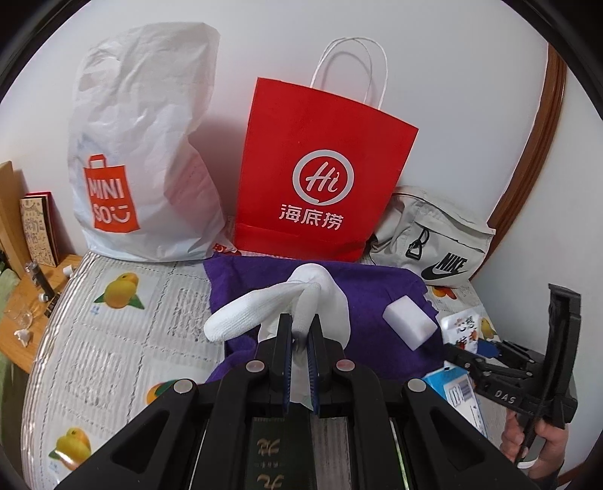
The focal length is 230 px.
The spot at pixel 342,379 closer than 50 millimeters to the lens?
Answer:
Nope.
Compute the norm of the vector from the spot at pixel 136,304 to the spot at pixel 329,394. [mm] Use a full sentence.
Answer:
The Euclidean distance from the spot at pixel 136,304 to the spot at pixel 329,394 measures 295 millimeters.
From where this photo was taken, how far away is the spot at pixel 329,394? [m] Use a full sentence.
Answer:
The estimated depth of the spot at pixel 329,394 from the camera is 0.069 meters.
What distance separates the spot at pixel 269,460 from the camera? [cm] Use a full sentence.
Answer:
The spot at pixel 269,460 has a depth from the camera of 13.3 centimeters.
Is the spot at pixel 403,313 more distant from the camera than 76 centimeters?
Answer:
Nope.
